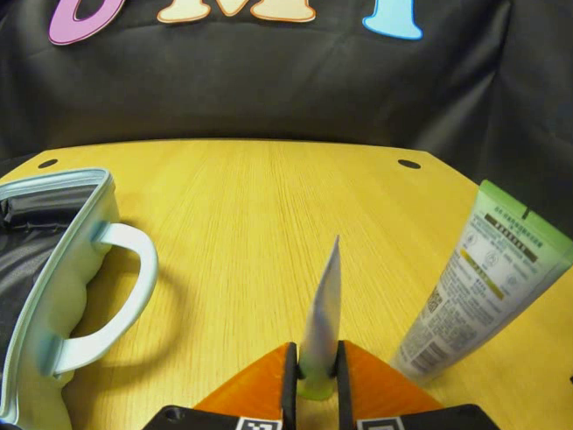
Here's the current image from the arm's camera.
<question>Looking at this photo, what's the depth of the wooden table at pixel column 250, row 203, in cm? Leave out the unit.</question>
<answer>36.9</answer>
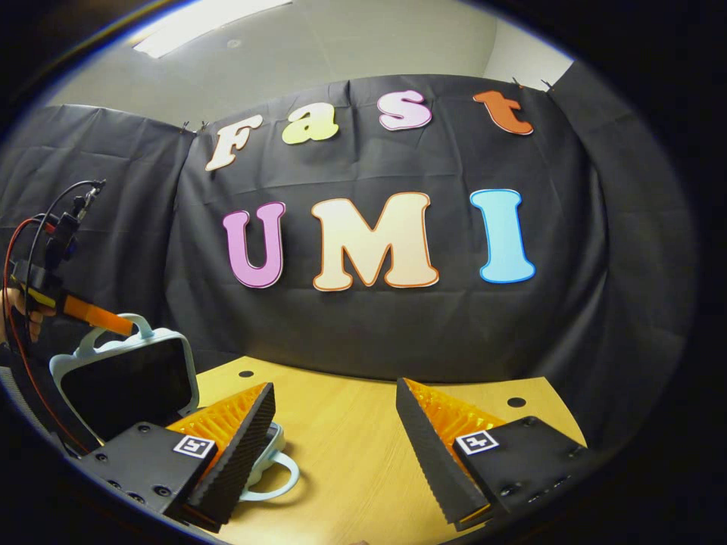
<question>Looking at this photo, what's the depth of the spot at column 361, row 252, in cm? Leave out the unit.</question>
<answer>68.8</answer>
